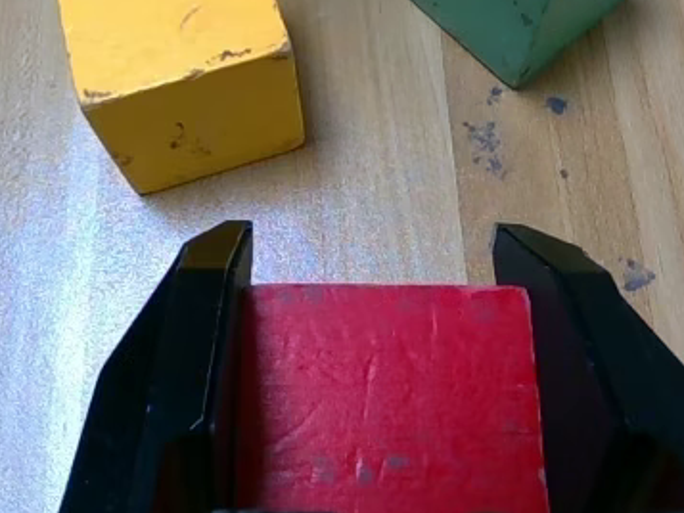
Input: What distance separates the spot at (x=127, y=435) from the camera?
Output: about 8.0 cm
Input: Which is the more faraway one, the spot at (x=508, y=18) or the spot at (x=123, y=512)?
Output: the spot at (x=508, y=18)
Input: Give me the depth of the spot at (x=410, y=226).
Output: about 17.2 cm
